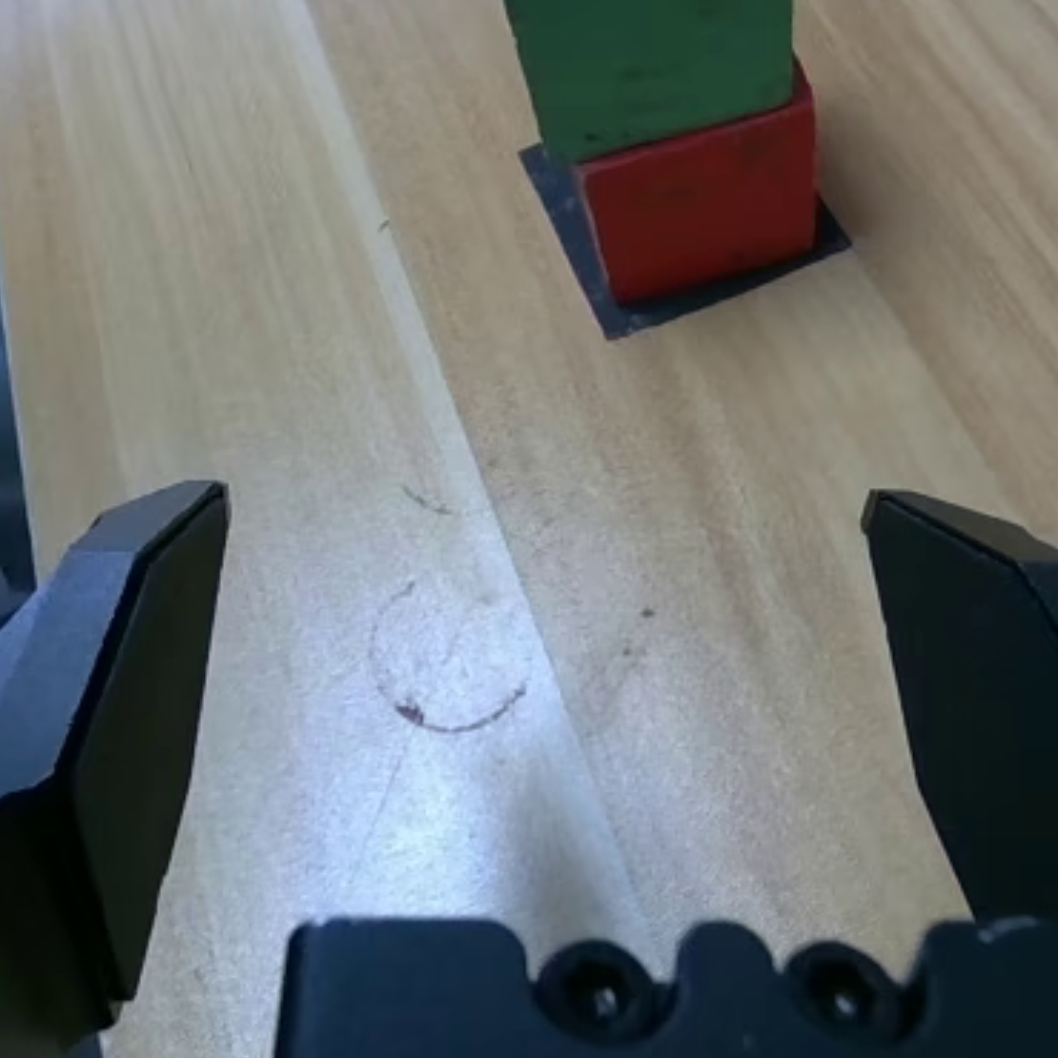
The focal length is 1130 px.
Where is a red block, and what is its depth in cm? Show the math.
Pixel: (701, 207)
Opposite edges: (592, 223), (816, 153)
Size in the image = √((816 − 592)² + (223 − 153)²) = 235 px
Actual size ≈ 3.8 cm
Distance = focal length × actual size ÷ size in the image = 1130 × 3.8 ÷ 235 = 18.3 cm
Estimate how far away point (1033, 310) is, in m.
0.190
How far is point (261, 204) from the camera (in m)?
0.251
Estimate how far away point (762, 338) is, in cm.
20.2
